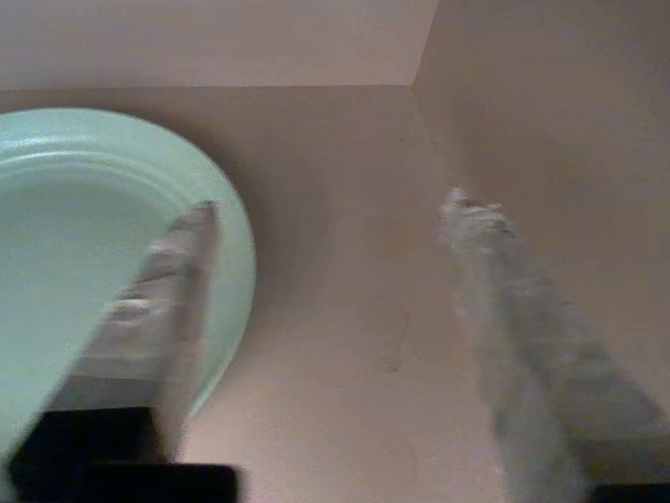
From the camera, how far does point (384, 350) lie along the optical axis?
23.3 cm

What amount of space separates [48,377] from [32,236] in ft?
0.249

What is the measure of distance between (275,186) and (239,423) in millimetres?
130

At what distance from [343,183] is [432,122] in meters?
0.076

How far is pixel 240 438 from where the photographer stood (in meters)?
0.206

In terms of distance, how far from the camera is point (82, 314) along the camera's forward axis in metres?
0.228

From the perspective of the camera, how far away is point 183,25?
29.3 cm

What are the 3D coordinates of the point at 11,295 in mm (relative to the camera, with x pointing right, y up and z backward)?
(-153, -21, -228)

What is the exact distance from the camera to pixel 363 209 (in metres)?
0.278

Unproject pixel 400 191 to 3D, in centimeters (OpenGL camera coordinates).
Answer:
(3.6, 3.4, -28.7)

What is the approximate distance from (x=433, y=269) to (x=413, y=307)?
0.024 m

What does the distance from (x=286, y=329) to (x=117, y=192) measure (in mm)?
119

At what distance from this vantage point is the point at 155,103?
1.015 feet

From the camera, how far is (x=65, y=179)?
0.860 feet

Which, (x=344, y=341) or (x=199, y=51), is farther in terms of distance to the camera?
(x=199, y=51)

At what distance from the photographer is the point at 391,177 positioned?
11.50 inches

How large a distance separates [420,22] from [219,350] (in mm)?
230

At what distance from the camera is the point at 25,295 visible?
9.03 inches

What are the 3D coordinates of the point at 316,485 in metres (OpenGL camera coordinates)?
(-0.008, -0.091, -0.200)

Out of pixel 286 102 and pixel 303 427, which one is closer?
pixel 303 427

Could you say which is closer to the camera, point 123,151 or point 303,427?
point 303,427
